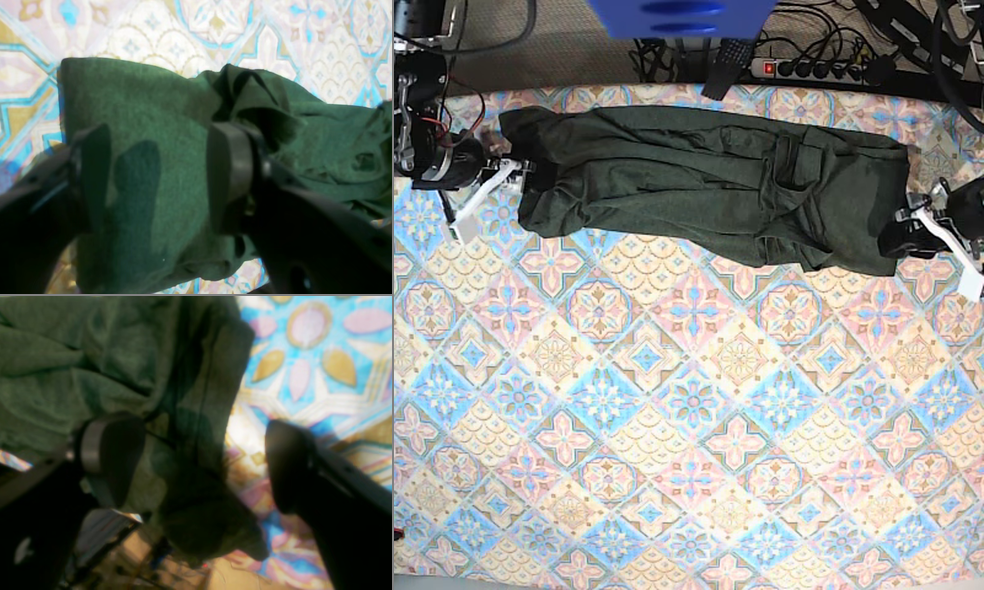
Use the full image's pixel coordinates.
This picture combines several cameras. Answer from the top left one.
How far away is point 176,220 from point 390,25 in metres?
0.426

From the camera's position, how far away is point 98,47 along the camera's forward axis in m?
0.180

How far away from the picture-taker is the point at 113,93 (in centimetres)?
15.4

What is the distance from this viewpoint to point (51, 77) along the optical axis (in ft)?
0.538

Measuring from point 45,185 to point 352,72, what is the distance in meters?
0.384

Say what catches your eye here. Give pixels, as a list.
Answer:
- T-shirt [143, 125]

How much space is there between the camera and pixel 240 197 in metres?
0.089

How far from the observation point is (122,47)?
0.622 ft

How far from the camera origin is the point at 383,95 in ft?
1.314

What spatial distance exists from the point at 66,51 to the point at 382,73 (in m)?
0.415

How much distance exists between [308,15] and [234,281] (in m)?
0.290

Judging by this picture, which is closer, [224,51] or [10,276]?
[10,276]

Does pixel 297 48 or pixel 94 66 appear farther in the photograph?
pixel 297 48

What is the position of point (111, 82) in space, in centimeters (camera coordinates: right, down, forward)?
(-5.1, -3.9, 15.4)

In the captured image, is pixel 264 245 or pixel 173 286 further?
pixel 173 286

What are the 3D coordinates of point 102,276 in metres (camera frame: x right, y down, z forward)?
(-0.060, 0.083, 0.158)

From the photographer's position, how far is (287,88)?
26.8 centimetres

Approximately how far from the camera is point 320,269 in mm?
68
